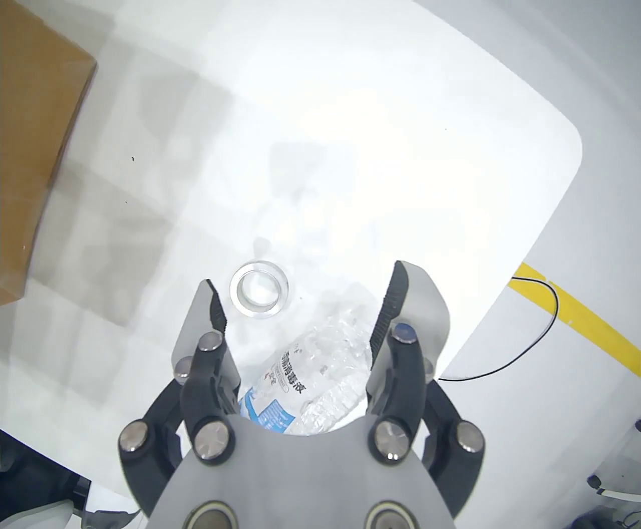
- Guess how far the point at (x=389, y=206) is from the lens. Answer in m.
- The camera is separated from the point at (x=389, y=206) by 0.202 metres.
- please estimate depth for the bottle @ (x=321, y=370)
Answer in m.
- From the lens, the bottle @ (x=321, y=370) is about 0.180 metres away.
- Is the point at (x=463, y=479) out past 0.034 metres from the camera? Reply YES or NO.
- YES.
- Order the point at (x=299, y=241) and the point at (x=518, y=477) by distance to the camera: which is closest?
- Between the point at (x=299, y=241) and the point at (x=518, y=477), the lens is nearest to the point at (x=299, y=241).
- The point at (x=276, y=251) or the point at (x=519, y=375): which one is nearer the camera?
- From the camera's viewpoint, the closer of the point at (x=276, y=251) and the point at (x=519, y=375) is the point at (x=276, y=251).
- Camera distance of the point at (x=287, y=201)? Answer in m.
- Seen from the camera, the point at (x=287, y=201) lies at a depth of 0.199 metres.
- Give the 3D distance separating the point at (x=287, y=201) and the bottle @ (x=321, y=370). Answer in m.
- distance from the point at (x=287, y=201) to the bottle @ (x=321, y=370) is roughly 0.134 metres
